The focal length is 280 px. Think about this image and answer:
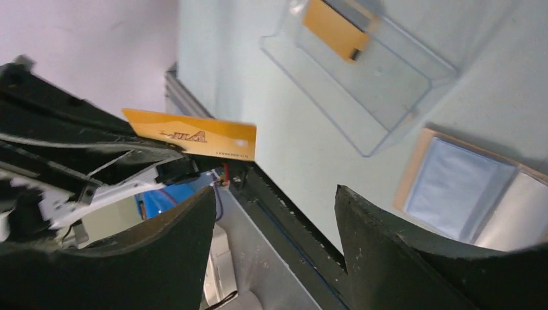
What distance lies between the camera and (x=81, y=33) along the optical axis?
1.901ft

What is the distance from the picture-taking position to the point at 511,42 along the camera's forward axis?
21.6 cm

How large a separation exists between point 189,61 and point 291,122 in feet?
1.150

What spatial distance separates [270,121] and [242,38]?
149 millimetres

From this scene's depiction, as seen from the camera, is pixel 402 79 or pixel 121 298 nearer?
pixel 121 298

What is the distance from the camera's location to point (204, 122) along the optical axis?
17.7 cm

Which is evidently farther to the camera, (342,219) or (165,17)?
(165,17)

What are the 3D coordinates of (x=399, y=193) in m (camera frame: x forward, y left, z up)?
(0.323, -0.144, -0.043)

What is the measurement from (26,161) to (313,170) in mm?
329

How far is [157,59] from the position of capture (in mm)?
719

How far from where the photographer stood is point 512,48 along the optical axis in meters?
0.216

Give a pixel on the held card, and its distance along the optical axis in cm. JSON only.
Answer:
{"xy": [190, 134], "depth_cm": 18.7}

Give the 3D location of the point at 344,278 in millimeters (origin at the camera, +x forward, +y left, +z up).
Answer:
(433, -106, -192)

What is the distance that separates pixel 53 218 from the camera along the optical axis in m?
0.467

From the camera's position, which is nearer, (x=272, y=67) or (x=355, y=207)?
(x=355, y=207)

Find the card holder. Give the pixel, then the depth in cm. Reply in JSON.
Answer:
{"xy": [452, 190], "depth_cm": 27.5}

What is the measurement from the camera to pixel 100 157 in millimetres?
213

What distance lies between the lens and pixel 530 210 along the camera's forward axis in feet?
0.764

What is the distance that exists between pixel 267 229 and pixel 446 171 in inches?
14.60
